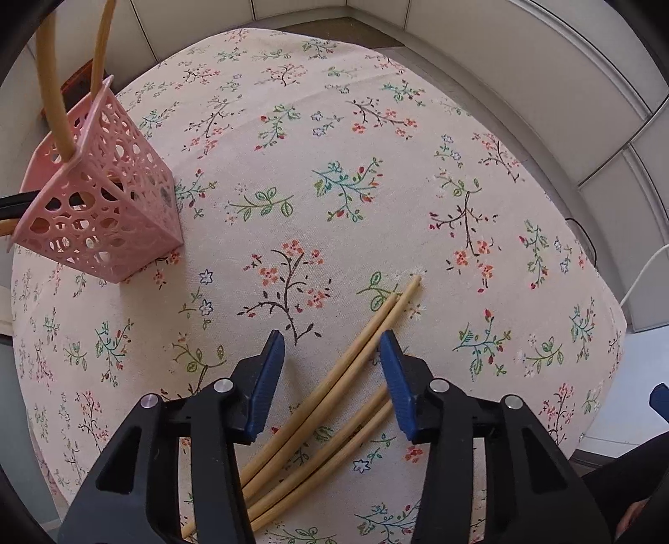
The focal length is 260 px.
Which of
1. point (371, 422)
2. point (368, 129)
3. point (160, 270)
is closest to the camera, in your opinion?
point (371, 422)

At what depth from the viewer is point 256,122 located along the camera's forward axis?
17.2 cm

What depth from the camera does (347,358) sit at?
12.7cm

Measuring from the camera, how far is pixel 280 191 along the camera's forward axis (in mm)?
154

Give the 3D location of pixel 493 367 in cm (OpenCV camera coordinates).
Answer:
(9.6, 5.6, 12.7)

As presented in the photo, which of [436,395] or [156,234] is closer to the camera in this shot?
[436,395]

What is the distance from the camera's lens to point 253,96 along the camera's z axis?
18.4 cm

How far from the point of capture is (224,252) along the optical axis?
143 mm

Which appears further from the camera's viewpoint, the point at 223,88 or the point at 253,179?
the point at 223,88

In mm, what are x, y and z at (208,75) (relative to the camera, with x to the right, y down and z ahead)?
(-139, -219, 195)

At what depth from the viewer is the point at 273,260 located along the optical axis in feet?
0.466

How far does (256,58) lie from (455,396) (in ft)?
1.114

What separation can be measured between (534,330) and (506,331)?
2.8 centimetres

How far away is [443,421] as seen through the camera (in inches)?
2.41

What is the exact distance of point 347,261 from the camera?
142 mm

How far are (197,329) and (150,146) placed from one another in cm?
12.3

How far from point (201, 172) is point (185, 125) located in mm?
73
